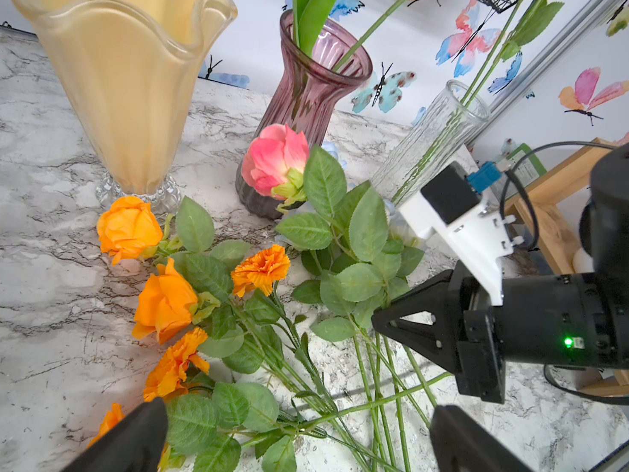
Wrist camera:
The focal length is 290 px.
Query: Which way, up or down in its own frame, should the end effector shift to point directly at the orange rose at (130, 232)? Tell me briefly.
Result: Move the gripper down.
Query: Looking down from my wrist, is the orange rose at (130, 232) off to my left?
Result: yes
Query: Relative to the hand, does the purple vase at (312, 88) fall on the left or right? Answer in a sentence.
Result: Relative to the gripper, the purple vase at (312, 88) is on the right.
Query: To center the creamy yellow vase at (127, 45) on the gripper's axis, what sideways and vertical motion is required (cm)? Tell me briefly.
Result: Move the gripper 10.4 cm left and 11.5 cm up.
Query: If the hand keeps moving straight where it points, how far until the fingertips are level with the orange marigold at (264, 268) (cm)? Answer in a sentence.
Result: Looking down the gripper's axis, the fingertips are behind the orange marigold at (264, 268) by 18.8 cm.
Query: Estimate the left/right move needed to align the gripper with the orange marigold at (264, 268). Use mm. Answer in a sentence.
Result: The horizontal offset in the image from the tool tip to the orange marigold at (264, 268) is 33 mm left.
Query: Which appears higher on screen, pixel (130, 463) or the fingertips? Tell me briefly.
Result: In the frame, the fingertips appear higher than pixel (130, 463).
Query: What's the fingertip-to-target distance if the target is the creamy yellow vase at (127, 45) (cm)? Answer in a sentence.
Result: The creamy yellow vase at (127, 45) lies roughly 21.5 cm from the fingertips.
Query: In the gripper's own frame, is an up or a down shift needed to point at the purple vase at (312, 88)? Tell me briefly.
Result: It's up in the gripper's frame.
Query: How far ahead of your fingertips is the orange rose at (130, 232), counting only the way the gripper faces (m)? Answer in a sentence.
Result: The approach-axis offset between the TCP and the orange rose at (130, 232) is 0.205 m.
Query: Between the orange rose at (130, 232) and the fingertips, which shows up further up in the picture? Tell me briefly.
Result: In the picture, the orange rose at (130, 232) appears further up.
